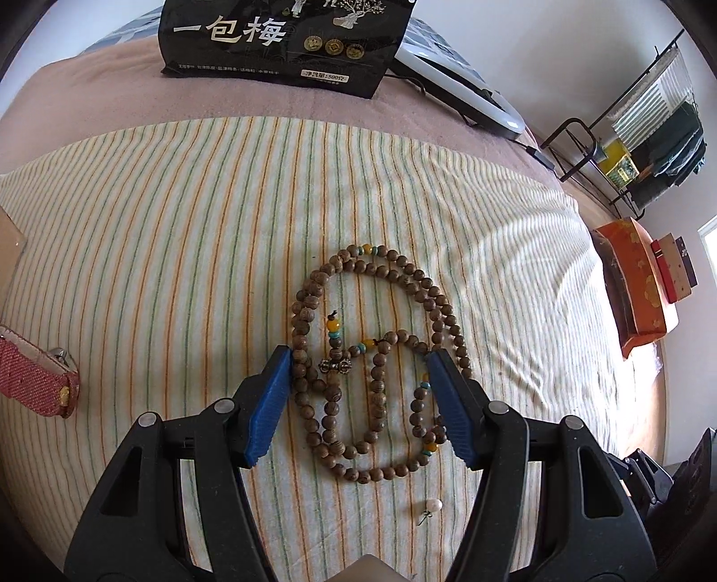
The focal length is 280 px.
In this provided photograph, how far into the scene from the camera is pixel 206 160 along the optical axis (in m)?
0.14

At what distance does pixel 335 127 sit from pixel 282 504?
0.794 feet

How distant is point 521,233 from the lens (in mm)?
224

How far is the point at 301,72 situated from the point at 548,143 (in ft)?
6.35

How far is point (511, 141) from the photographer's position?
0.34m

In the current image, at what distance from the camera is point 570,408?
17.0 cm

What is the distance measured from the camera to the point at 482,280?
0.18m

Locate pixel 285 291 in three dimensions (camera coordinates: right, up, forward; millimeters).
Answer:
(-36, -4, 132)

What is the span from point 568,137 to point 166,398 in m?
2.42

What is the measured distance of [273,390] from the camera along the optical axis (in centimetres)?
8.9

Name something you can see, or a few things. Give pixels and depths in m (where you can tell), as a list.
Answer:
- red fabric case [35, 381]
- small pearl earring [433, 507]: 0.106 m
- black metal rack [590, 139]
- plain pinkish sheet [112, 90]
- orange box [636, 286]

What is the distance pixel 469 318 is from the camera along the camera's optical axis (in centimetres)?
16.2

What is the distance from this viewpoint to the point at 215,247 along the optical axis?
127 millimetres

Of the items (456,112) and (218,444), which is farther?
(456,112)

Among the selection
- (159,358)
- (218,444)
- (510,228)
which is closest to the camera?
(218,444)

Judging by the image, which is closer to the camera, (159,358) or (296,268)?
(159,358)

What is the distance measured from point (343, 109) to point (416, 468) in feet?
0.90

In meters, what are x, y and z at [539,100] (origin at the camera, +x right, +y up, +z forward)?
(1.216, 1.235, 1.260)
